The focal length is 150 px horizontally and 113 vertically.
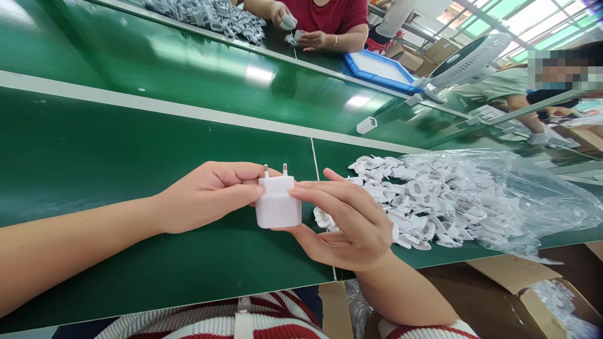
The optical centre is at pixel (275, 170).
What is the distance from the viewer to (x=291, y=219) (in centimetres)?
15.1

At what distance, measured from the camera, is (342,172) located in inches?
13.32

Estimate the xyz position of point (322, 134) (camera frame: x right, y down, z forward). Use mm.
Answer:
(119, -123, 380)

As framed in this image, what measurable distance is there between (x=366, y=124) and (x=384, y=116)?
2.347ft

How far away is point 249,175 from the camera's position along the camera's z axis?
0.14 metres

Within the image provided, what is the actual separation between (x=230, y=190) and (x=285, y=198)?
0.181ft

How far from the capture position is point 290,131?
34.7 cm

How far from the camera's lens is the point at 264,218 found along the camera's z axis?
150 millimetres

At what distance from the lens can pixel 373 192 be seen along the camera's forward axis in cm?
29.7

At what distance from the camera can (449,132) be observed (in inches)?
48.85

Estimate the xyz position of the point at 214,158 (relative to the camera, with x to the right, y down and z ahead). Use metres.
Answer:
(-0.107, -0.029, 0.264)

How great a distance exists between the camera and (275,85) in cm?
99.4

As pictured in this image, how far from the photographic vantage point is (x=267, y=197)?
0.471 ft

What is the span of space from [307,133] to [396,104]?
2.831 ft

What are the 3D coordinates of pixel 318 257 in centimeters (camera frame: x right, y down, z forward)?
(4.3, 11.5, 14.9)
